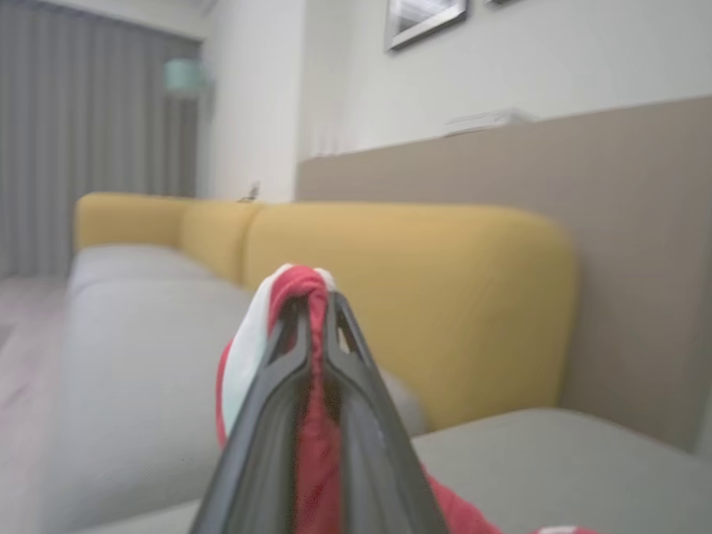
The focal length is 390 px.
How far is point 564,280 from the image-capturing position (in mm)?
782

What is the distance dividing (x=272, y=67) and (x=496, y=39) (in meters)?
1.229

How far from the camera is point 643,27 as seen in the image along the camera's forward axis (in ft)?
3.207

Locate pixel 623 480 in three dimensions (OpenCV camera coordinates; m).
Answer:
(0.289, 0.233, 0.434)

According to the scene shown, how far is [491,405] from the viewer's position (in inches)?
28.00

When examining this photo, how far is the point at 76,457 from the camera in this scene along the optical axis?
1.379 feet

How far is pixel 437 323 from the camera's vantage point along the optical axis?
734 millimetres

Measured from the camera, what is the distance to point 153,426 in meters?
0.471

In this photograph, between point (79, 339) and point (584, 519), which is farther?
point (79, 339)

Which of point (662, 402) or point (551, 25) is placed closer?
point (662, 402)

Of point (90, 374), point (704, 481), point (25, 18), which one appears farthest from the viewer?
point (25, 18)

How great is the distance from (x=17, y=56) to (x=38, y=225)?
122.2cm

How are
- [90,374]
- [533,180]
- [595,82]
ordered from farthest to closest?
[595,82] → [533,180] → [90,374]

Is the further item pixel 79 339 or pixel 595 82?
pixel 595 82

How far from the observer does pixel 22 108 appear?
2.570 meters

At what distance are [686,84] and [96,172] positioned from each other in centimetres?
347.3

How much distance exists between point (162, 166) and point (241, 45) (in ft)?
4.322

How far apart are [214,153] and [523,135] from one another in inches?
100.64

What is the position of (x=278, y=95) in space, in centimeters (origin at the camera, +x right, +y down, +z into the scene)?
(-40.2, -89.1, 200.0)

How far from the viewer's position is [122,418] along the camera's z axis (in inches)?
18.87

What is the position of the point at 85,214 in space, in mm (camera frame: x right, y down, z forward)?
(-1684, -329, 2259)

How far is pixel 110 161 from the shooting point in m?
2.969

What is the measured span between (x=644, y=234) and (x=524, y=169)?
0.965 feet
